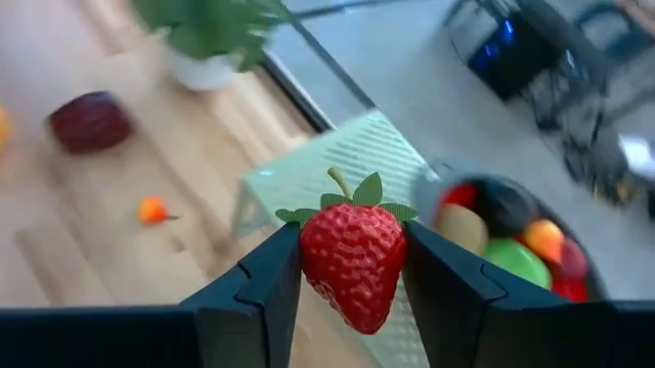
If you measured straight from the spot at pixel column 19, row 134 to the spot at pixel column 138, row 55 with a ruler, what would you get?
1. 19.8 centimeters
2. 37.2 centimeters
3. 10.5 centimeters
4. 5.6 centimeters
1. 19.8 centimeters
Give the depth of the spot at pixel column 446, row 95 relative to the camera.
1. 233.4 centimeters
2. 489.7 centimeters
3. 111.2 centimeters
1. 233.4 centimeters
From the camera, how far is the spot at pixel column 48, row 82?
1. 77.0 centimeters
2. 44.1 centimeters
2. 44.1 centimeters
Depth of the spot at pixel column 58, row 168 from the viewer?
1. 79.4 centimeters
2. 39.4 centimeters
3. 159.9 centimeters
2. 39.4 centimeters
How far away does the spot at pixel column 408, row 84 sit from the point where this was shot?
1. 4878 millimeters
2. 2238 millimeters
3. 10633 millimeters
2. 2238 millimeters
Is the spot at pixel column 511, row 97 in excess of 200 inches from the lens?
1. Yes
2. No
2. No
